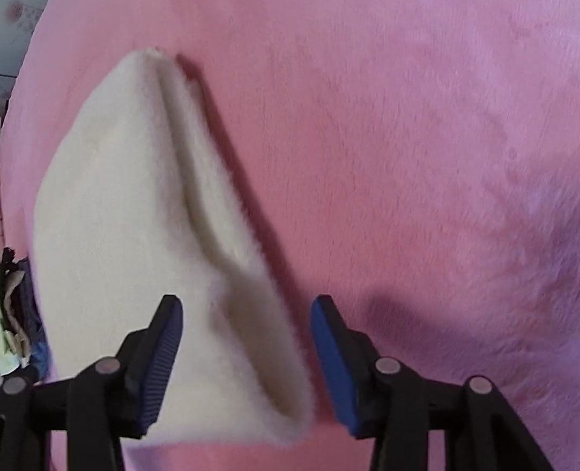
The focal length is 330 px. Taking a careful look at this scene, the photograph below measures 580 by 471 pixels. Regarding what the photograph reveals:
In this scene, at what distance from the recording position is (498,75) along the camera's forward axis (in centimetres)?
10.0

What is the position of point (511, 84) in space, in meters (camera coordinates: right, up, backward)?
(0.089, 0.056, -0.097)

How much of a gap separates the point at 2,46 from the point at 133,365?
2.27 metres

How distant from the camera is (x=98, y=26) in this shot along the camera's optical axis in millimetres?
330

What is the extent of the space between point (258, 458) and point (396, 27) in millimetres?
258

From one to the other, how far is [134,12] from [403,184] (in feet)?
1.10

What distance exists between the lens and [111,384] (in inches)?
2.58

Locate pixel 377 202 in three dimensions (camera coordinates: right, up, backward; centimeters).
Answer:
(3.8, 1.4, -13.8)

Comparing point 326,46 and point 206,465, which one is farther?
point 206,465

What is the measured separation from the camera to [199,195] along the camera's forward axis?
0.590ft

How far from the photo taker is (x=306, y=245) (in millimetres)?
159

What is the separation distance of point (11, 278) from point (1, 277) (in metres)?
0.03

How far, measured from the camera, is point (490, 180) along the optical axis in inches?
4.23

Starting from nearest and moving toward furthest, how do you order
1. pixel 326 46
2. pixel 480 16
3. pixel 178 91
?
1. pixel 480 16
2. pixel 326 46
3. pixel 178 91

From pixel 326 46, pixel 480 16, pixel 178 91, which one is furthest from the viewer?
pixel 178 91

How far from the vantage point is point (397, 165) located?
13.2cm

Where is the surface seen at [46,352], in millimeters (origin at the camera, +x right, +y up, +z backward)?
(-523, -271, -543)

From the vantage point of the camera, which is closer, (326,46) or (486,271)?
(486,271)

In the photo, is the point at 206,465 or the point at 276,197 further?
the point at 206,465

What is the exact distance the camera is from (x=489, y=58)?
10.0 centimetres

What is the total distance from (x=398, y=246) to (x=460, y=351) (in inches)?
2.08

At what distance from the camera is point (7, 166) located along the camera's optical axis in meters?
0.88

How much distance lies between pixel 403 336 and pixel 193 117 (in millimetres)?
167
